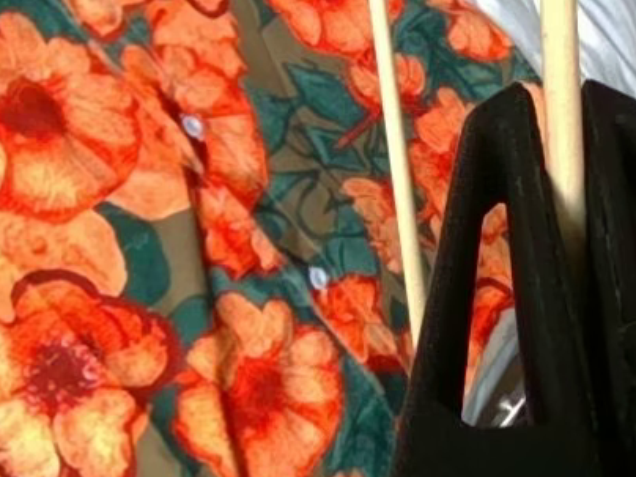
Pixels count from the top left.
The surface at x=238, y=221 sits 55.3 centimetres from the camera.
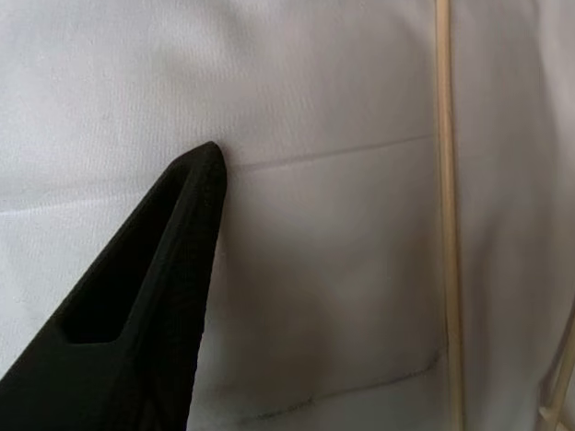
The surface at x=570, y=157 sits 19.9 centimetres from the camera.
